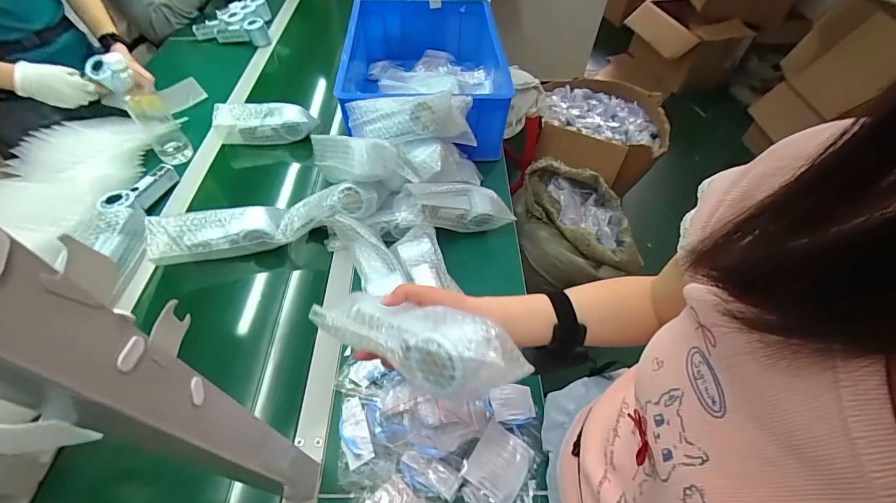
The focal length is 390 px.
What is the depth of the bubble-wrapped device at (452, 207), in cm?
69.3
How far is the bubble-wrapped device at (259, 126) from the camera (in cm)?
88.3
